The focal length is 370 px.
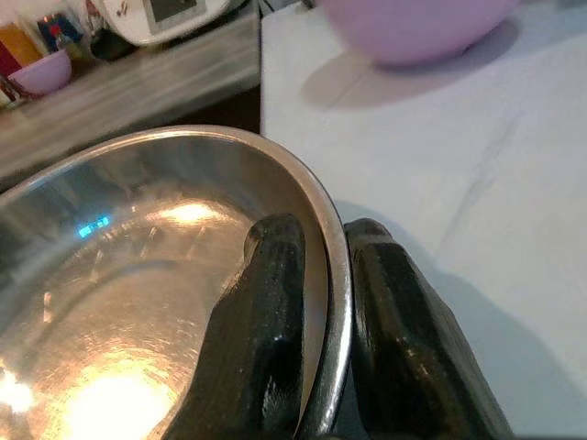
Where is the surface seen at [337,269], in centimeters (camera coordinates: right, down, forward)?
(0.9, 1.2, 8.2)

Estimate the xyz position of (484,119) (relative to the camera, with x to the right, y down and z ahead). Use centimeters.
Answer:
(8.1, -4.1, 15.9)

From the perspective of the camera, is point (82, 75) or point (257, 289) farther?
point (82, 75)

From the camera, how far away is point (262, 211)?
0.14 m

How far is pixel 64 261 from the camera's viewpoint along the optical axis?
0.564 feet

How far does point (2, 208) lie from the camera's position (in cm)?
16.6

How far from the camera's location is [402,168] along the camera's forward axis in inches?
6.09

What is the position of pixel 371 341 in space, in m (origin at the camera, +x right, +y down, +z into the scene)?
(0.014, 0.022, 0.065)

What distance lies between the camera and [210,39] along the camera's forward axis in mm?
620

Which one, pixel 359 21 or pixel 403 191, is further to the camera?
pixel 359 21

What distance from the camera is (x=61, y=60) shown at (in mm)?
835

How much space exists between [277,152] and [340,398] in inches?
3.17

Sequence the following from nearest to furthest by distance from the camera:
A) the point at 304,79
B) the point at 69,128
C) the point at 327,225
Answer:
the point at 327,225 < the point at 304,79 < the point at 69,128

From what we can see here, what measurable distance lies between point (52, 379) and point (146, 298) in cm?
4.1

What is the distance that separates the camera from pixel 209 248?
0.15 m

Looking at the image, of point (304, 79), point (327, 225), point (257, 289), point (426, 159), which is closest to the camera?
point (257, 289)

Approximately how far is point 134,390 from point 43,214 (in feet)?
0.33

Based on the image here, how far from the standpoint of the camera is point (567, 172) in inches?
4.73

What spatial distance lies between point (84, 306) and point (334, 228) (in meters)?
0.12

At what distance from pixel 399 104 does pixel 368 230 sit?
127mm

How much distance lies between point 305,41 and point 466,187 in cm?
28.9

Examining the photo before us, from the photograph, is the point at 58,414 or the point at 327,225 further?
the point at 58,414

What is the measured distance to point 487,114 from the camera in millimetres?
161
